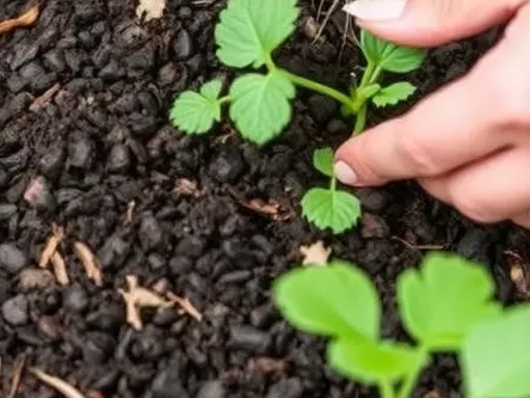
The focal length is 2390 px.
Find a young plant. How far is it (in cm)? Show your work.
Location: (282, 85)
Edges: (177, 97), (412, 85)
Size in pixels = sqrt((412 - 177)^2 + (97 - 85)^2) = 235 px
Actual size ≈ 7.1 cm
Distance from the camera = focal length * actual size / size in pixels = 2390 * 7.1 / 235 = 72.2 cm
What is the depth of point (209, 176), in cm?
75.2
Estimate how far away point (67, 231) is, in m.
0.742
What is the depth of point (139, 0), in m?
0.791
